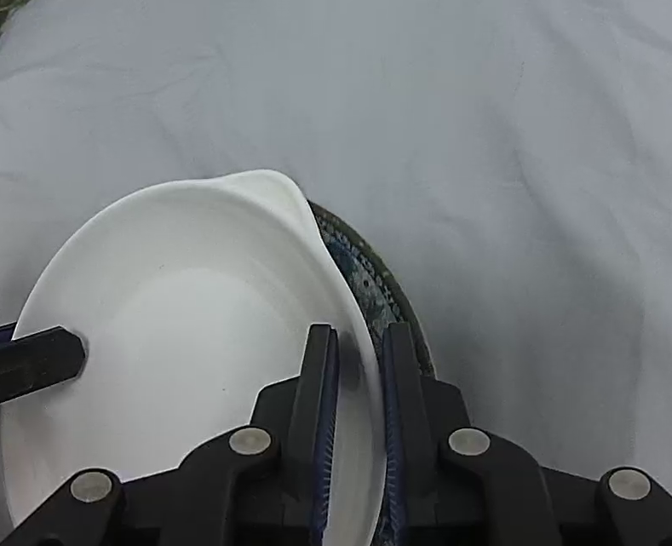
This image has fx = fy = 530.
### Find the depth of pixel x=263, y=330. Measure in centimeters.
15.9 centimeters

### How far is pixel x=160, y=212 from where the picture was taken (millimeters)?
163 millimeters

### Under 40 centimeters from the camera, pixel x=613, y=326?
yes

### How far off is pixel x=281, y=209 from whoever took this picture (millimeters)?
140 millimeters

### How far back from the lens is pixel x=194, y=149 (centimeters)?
28.5 centimeters

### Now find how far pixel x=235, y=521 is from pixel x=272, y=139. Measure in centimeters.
22.4 centimeters

